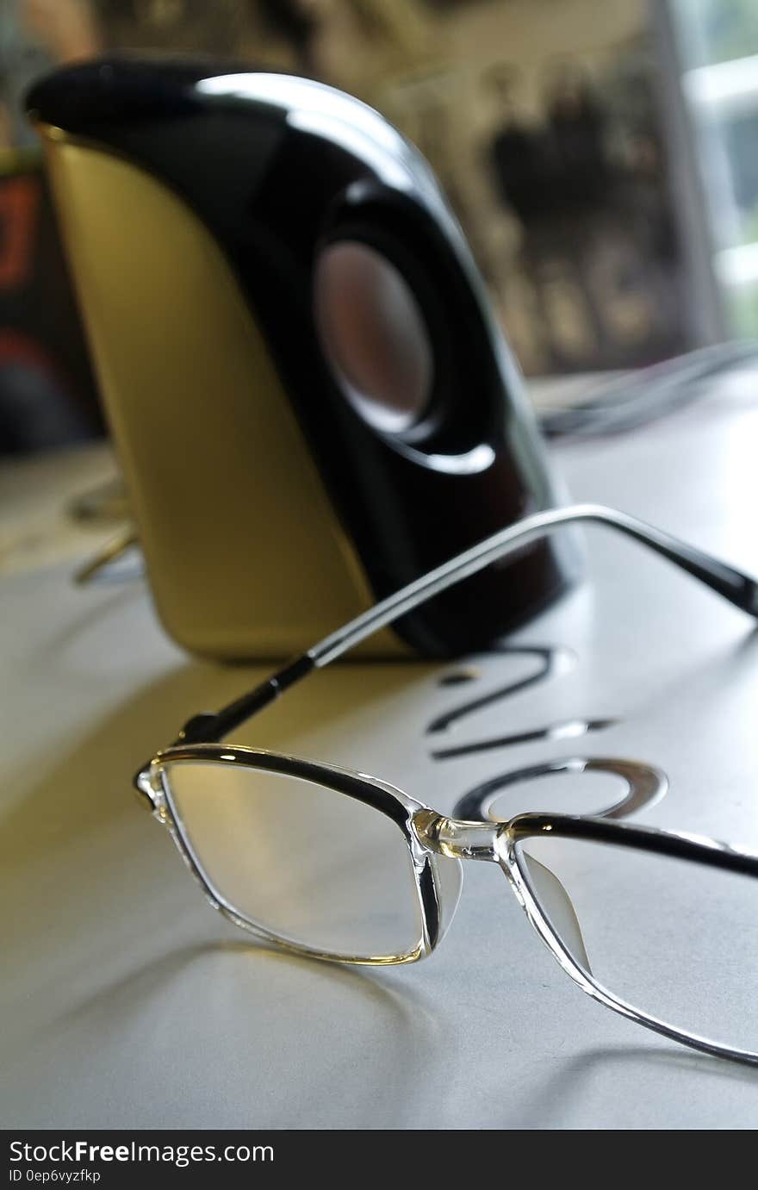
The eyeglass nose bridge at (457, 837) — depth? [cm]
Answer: ~33.9 centimeters
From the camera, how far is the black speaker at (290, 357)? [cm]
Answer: ~47.2 centimeters
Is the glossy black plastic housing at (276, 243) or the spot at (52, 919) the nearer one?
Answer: the spot at (52, 919)
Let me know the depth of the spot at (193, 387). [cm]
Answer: ~48.7 centimeters
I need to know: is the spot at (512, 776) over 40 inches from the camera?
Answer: no
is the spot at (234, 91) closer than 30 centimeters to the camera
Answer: no
